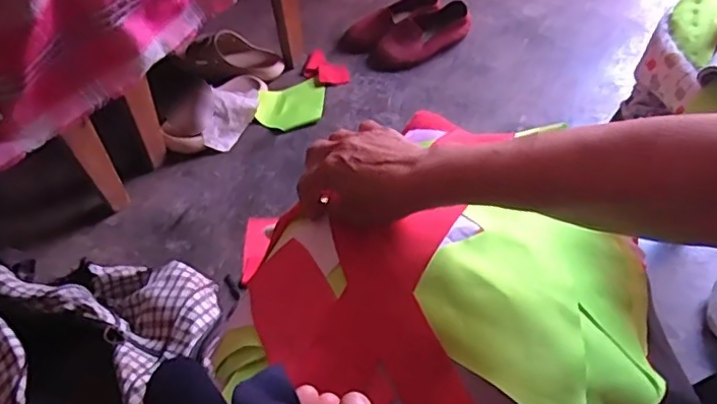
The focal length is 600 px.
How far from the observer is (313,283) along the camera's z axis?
46.9cm

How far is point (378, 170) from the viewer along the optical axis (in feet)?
1.458

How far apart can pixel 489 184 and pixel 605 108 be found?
808 millimetres

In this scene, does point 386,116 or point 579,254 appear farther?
point 386,116

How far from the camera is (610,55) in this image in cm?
121.2

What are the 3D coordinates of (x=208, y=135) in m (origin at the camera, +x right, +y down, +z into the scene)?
(-0.257, -0.114, 1.033)

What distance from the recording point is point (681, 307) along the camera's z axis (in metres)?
0.836

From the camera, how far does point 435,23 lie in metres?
1.222

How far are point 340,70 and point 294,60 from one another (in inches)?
3.72

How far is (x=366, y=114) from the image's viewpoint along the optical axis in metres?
1.090

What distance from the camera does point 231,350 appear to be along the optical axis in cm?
46.9

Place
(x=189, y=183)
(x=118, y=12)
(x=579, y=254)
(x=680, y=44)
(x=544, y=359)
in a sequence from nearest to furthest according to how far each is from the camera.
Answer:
(x=544, y=359) < (x=579, y=254) < (x=680, y=44) < (x=118, y=12) < (x=189, y=183)

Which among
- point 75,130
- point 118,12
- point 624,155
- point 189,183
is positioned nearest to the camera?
point 624,155

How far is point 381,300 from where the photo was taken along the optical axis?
438 mm

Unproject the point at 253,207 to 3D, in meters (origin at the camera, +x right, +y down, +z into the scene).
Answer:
(-0.168, 0.009, 0.964)

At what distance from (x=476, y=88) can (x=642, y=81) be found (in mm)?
566

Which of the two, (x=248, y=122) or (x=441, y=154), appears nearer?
(x=441, y=154)

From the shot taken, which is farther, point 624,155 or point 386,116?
point 386,116

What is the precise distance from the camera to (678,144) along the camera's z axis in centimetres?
33.5

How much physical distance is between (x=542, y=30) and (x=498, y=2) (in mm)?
145

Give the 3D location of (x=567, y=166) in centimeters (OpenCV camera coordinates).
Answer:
(13.0, -2.2, 37.4)

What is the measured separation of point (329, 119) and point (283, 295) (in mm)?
665

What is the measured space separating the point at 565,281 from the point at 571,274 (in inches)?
0.51
